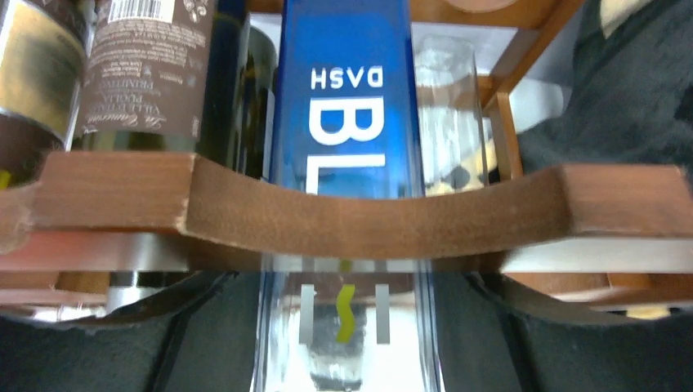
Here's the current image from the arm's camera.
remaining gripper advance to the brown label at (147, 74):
2.2 inches
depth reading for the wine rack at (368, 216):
3.4 inches
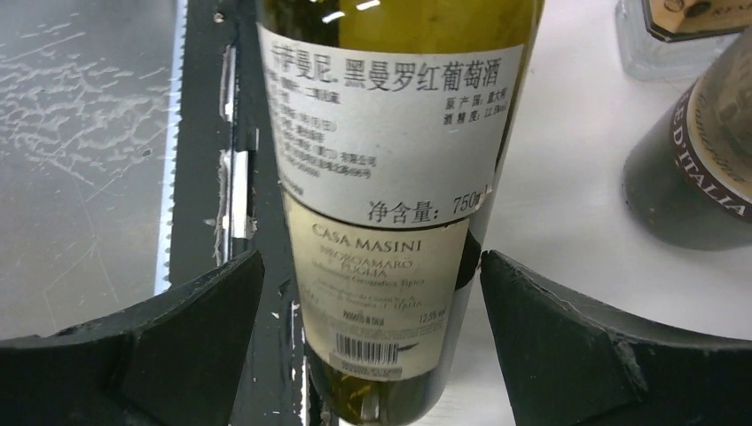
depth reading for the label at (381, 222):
3.8 inches
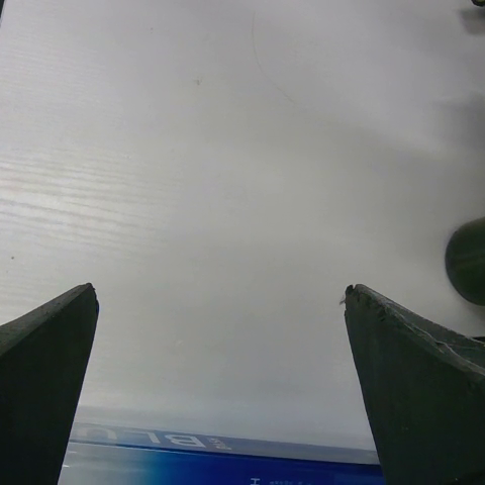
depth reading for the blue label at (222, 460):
8.9 inches
